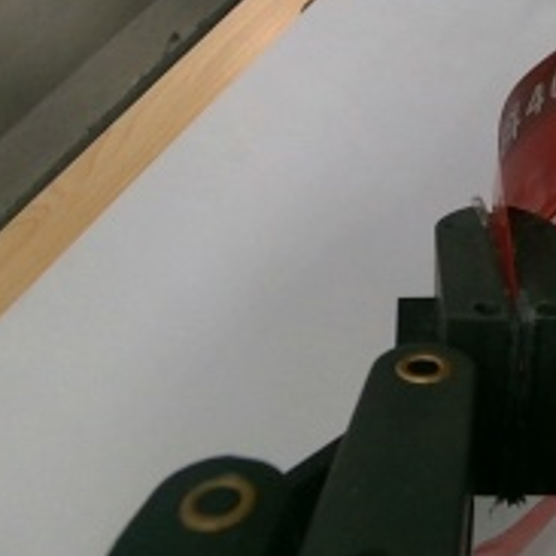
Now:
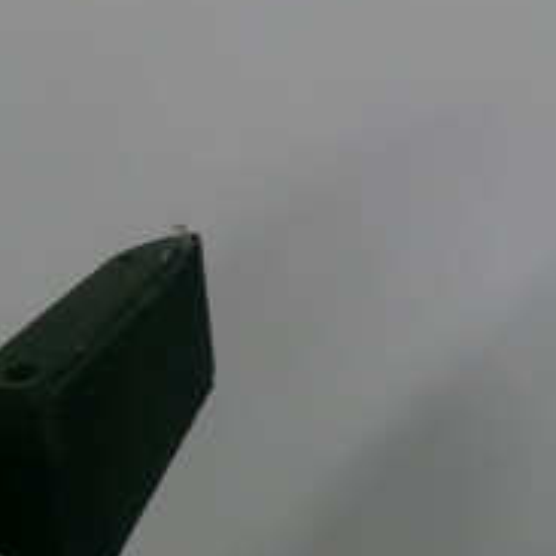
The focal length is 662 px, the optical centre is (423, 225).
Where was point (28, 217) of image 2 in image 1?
out of view
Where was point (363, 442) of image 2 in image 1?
out of view
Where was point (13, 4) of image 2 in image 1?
[16, 444]
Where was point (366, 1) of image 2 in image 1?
[274, 378]
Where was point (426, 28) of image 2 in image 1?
[322, 395]
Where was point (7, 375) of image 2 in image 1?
on the gripper
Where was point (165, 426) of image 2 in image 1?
on the gripper
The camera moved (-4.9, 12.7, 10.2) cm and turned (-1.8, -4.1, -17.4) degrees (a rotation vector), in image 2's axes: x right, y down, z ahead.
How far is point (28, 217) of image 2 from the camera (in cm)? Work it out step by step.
In image 1: out of view, so can't triangulate
Estimated depth ≈ 19.8 cm
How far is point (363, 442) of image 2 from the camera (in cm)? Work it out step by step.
In image 1: out of view, so can't triangulate
Estimated depth ≈ 15.0 cm
